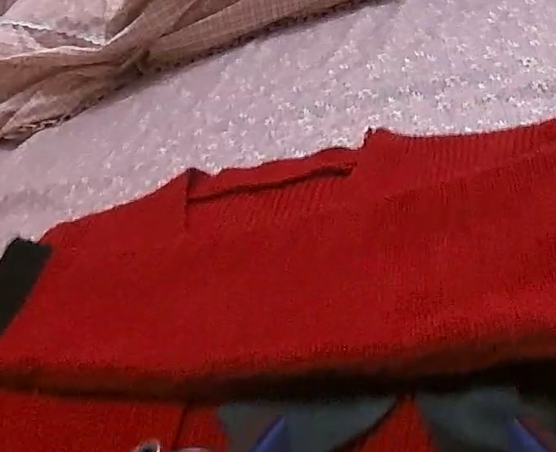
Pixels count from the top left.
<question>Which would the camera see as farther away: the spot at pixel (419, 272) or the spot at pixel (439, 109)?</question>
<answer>The spot at pixel (439, 109) is the more distant one.</answer>
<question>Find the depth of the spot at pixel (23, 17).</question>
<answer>About 784 mm from the camera.</answer>
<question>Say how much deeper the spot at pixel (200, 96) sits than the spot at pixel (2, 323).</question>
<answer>It's 249 mm deeper.</answer>
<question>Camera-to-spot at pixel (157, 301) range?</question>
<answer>About 324 mm.</answer>
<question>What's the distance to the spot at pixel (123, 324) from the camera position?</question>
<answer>Somewhere near 318 mm.</answer>
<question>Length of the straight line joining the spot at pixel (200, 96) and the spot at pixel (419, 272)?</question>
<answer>Around 411 mm.</answer>
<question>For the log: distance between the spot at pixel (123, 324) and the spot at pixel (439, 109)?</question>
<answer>Around 260 mm, point to point.</answer>
